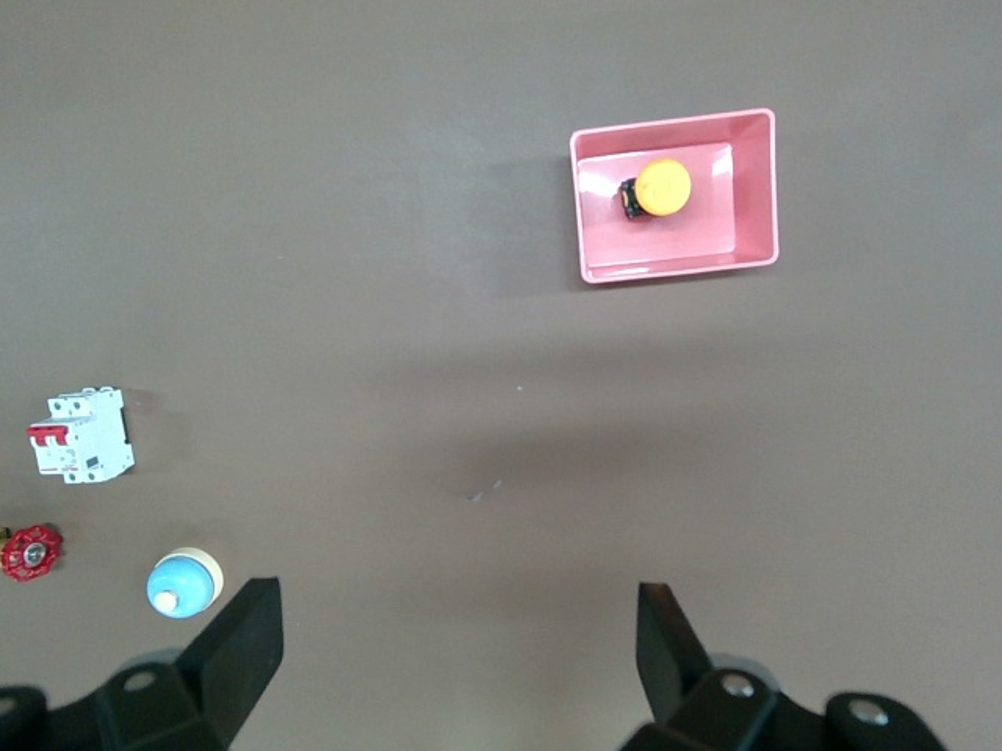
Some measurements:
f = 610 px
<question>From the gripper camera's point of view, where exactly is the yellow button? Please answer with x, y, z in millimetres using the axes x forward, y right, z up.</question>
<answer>(422, 110, 134)</answer>
